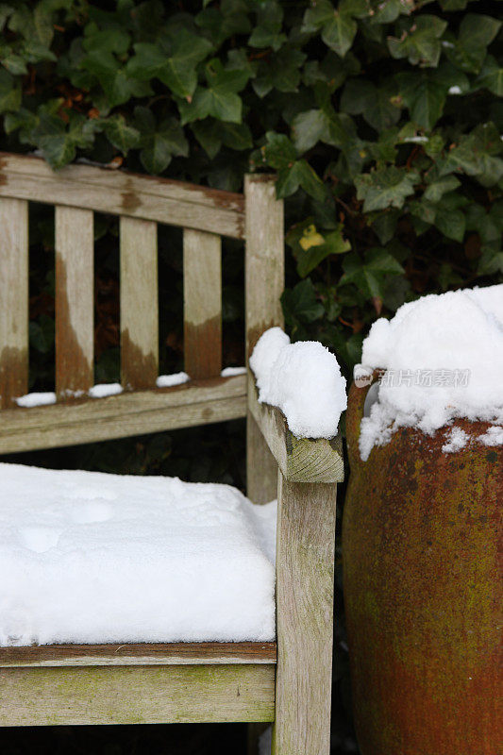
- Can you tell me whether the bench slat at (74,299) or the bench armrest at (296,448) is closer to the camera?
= bench armrest
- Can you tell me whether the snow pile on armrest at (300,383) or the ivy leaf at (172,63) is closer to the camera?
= snow pile on armrest
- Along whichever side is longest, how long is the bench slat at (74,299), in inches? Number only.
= 12.3
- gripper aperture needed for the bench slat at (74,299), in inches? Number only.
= 2.3
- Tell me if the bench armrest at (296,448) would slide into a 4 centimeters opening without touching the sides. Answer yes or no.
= no
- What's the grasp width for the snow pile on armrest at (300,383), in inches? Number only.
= 3.8
